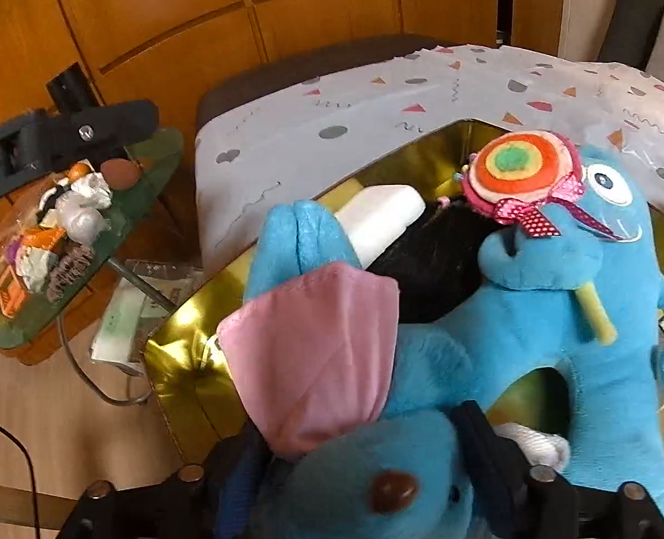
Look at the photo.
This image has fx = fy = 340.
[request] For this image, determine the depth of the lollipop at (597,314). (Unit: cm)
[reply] Its depth is about 9.5 cm.
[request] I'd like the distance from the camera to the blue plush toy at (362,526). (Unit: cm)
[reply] Its depth is about 6.3 cm.
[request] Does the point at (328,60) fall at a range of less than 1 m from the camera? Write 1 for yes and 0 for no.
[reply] 1
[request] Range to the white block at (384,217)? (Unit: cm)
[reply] Depth: 15.7 cm.
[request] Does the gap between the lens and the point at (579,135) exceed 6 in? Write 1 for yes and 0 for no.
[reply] 1
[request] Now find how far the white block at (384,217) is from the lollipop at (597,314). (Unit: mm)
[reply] 102 mm or so.
